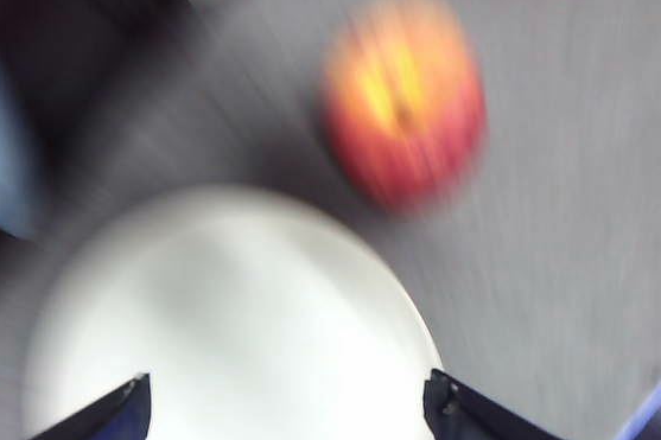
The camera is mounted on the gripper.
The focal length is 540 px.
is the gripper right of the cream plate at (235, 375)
yes
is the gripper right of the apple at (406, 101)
no
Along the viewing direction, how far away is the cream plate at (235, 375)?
29.0 centimetres
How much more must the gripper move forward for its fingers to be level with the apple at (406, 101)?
13.2 centimetres
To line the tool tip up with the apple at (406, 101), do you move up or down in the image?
up
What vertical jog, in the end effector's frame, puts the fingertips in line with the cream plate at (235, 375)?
down: 7.8 centimetres
